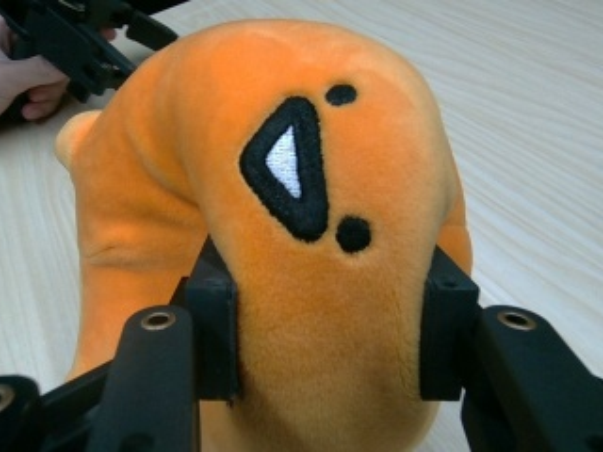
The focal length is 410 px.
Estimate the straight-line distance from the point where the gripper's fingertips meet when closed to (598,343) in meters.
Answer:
0.16

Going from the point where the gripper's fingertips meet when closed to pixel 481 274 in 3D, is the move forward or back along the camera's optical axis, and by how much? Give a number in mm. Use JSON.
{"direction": "forward", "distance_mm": 101}

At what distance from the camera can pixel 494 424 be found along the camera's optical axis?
0.07 meters

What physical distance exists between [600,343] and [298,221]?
184mm

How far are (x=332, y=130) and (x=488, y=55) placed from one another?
31.6 cm

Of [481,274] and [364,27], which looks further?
[364,27]

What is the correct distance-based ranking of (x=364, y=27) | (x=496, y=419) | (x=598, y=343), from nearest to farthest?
(x=496, y=419)
(x=598, y=343)
(x=364, y=27)

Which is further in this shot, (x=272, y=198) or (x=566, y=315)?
(x=566, y=315)

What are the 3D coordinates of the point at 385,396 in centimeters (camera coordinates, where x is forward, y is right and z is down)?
(7.6, 1.5, 3.2)

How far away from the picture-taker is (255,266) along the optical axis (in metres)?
0.08

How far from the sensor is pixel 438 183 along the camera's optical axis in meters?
0.08

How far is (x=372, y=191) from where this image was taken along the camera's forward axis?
0.07 m

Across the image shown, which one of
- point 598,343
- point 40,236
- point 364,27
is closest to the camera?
point 598,343

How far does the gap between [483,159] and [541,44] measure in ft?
0.50

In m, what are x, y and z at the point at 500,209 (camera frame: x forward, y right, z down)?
(0.238, 0.112, -0.009)

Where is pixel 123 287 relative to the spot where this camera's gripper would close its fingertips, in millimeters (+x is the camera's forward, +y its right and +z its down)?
(9, -57, 10)

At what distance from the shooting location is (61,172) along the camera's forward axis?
0.904 feet

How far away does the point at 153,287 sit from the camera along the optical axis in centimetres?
12.0

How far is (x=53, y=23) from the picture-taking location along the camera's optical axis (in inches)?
9.65

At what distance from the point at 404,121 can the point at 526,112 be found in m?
0.26

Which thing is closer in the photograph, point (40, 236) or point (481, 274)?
point (481, 274)

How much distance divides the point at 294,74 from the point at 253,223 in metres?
0.03

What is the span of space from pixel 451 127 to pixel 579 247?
0.360ft

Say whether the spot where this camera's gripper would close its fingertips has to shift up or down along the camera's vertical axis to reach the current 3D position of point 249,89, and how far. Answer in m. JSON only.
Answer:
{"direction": "up", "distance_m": 0.036}

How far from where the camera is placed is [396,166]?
76 millimetres

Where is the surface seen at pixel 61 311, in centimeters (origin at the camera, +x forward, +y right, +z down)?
(20.8, -12.7, 4.5)

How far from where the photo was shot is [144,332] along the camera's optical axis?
0.213 ft
